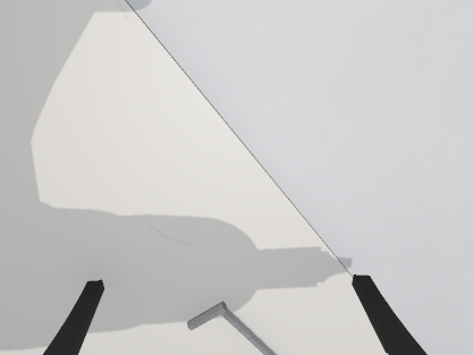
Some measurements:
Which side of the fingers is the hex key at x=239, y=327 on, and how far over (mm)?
That's 7 mm to the right.
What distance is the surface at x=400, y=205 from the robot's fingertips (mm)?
My estimate: 80 mm.
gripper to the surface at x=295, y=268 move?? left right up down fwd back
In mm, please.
Approximately 31 mm to the right, 3 mm up and 6 mm forward.
